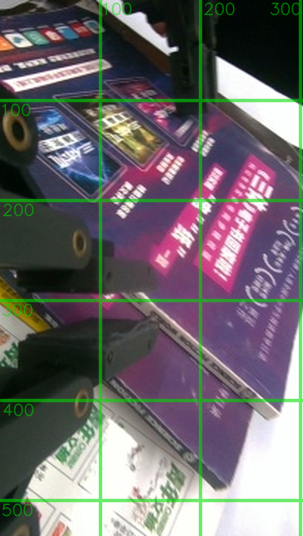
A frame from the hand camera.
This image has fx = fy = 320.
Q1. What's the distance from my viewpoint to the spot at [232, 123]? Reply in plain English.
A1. The range from the camera to the spot at [232, 123] is 9.9 inches.

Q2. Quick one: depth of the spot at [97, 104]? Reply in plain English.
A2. Looking through the camera, the spot at [97, 104] is about 7.9 inches away.

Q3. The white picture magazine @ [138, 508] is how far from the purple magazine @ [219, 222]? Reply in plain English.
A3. A string stretched from the purple magazine @ [219, 222] to the white picture magazine @ [138, 508] would measure 5.4 inches.

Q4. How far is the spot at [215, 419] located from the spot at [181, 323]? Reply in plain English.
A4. The spot at [215, 419] and the spot at [181, 323] are 1.5 inches apart.

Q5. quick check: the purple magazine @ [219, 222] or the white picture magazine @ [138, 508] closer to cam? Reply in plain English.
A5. Out of the purple magazine @ [219, 222] and the white picture magazine @ [138, 508], closest to the camera is the white picture magazine.

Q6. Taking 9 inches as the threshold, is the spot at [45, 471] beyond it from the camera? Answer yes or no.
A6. No.

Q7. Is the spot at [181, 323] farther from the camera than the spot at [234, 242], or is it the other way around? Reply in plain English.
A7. When the spot at [181, 323] and the spot at [234, 242] are compared by camera distance, the farther is the spot at [234, 242].

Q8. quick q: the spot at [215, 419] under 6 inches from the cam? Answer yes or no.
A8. Yes.

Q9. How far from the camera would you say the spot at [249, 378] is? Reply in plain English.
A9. The spot at [249, 378] is at a depth of 5.1 inches.

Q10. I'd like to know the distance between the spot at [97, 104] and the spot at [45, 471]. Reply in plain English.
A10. The spot at [97, 104] and the spot at [45, 471] are 7.6 inches apart.

